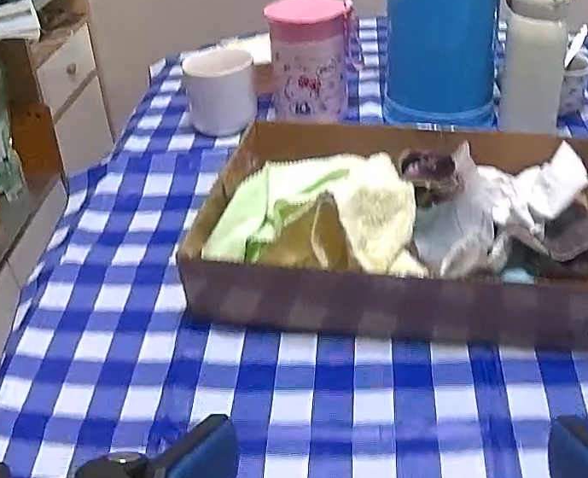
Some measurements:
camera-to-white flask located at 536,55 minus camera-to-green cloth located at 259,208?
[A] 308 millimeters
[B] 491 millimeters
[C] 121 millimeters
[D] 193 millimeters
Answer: C
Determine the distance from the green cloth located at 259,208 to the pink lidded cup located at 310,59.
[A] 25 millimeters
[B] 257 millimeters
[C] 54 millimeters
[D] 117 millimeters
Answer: B
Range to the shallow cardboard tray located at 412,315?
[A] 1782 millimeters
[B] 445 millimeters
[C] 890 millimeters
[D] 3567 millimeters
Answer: B
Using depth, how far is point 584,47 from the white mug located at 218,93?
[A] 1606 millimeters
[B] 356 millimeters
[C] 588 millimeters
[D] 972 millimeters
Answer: C
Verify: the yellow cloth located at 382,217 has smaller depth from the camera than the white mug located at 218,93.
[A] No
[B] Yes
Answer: B
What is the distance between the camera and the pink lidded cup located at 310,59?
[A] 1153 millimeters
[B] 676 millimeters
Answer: B
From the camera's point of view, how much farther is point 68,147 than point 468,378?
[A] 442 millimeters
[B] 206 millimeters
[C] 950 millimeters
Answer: C
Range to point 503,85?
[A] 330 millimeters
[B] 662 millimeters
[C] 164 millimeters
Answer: B
